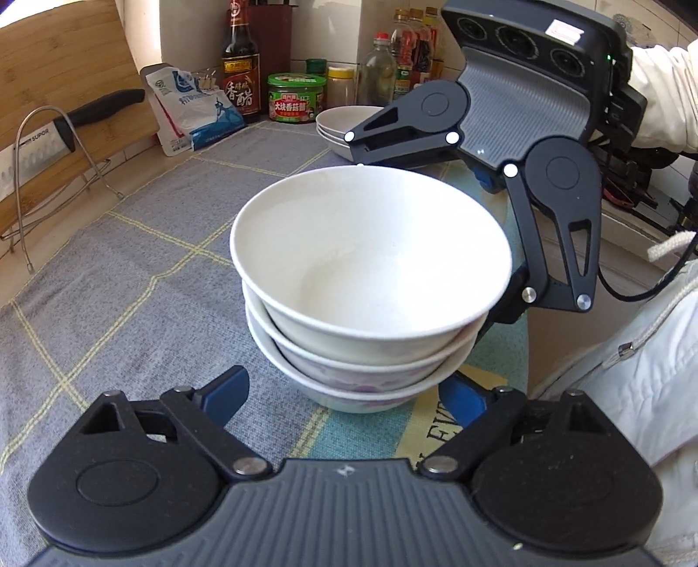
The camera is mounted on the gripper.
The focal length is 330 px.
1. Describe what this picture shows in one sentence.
Black grippers are around a stack of white bowls on a grey cloth with yellow lines, with a knife, a cutting board, bottles and jars in the background.
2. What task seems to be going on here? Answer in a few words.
Stacking or handling bowls
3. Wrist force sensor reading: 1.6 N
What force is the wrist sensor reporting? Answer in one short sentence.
The wrist sensor reports a force of 1.6 N.
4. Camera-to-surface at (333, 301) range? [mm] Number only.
158
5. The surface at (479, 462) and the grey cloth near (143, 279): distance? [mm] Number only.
248
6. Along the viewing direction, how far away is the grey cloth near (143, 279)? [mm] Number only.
218
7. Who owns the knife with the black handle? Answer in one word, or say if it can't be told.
Unknown
